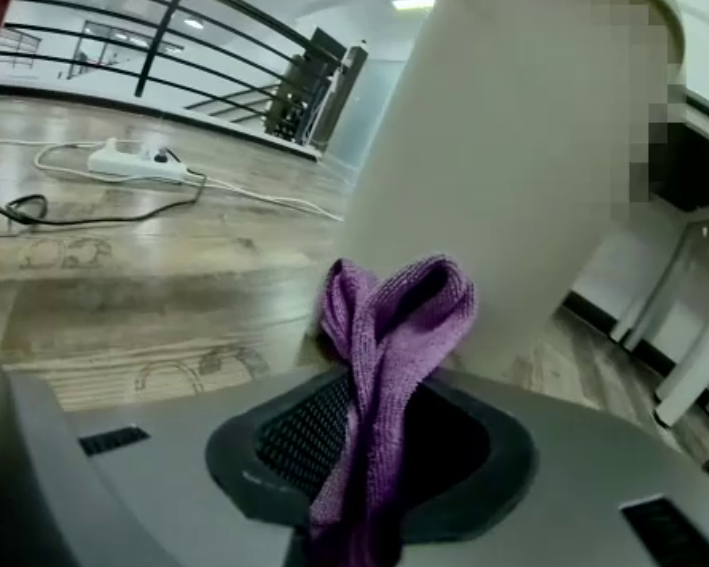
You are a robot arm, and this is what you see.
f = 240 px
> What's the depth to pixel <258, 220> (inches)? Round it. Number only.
19
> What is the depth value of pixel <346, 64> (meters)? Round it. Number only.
1.86
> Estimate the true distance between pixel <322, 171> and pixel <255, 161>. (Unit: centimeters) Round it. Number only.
79
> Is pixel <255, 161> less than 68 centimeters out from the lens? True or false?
False
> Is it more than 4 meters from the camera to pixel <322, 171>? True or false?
False
